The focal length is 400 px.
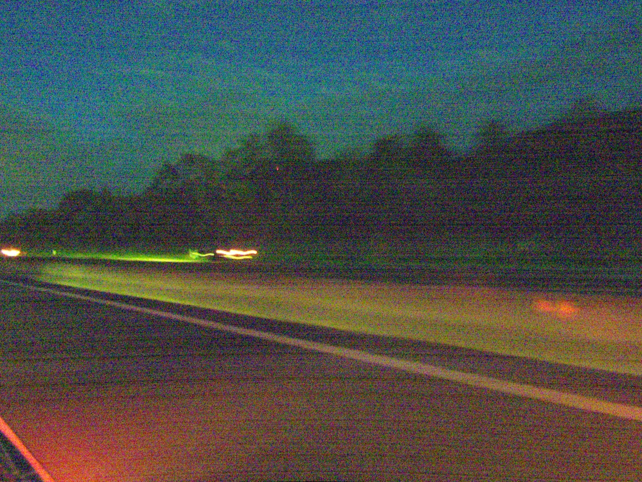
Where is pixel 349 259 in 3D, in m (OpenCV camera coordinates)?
(2.42, 1.51, 33.87)

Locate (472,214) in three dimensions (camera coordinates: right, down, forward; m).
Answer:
(11.18, -1.89, 29.81)

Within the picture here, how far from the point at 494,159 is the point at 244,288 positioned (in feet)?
114

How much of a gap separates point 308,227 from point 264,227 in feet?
20.5

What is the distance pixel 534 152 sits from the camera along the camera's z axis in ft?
118

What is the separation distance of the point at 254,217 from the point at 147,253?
2340cm

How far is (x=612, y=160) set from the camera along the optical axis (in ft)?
101

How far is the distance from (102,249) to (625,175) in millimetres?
77629

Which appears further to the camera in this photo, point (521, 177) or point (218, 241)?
point (218, 241)

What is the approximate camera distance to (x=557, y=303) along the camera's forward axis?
16.5 ft

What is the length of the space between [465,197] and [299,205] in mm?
19627

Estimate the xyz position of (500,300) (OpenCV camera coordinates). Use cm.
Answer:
(241, 78, 545)

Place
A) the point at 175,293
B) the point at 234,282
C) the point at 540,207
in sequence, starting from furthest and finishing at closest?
the point at 540,207 > the point at 175,293 > the point at 234,282

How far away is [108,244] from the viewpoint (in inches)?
2764

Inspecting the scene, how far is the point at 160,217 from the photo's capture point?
201ft

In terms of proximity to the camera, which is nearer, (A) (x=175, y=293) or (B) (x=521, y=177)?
(A) (x=175, y=293)

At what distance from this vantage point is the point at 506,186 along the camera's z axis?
33835 mm

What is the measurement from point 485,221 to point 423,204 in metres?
4.87

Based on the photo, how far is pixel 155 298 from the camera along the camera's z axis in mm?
11250

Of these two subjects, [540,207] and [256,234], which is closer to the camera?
[540,207]

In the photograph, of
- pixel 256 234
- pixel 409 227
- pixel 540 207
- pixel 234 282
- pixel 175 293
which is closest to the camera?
pixel 234 282

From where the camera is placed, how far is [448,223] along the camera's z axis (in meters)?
31.2

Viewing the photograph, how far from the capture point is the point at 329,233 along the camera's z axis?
40116 millimetres
